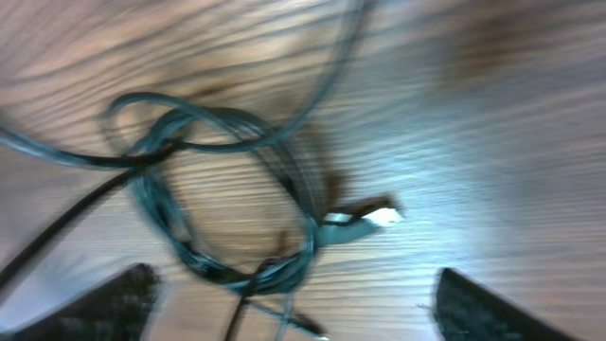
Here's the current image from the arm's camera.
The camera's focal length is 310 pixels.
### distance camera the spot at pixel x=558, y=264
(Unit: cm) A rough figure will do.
15

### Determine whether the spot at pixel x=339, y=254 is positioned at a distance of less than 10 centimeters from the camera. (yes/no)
no

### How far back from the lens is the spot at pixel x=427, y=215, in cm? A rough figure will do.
15

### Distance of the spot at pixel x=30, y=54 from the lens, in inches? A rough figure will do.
7

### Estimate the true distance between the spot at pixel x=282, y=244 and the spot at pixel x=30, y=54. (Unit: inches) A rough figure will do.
7

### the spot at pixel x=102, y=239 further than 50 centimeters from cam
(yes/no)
no

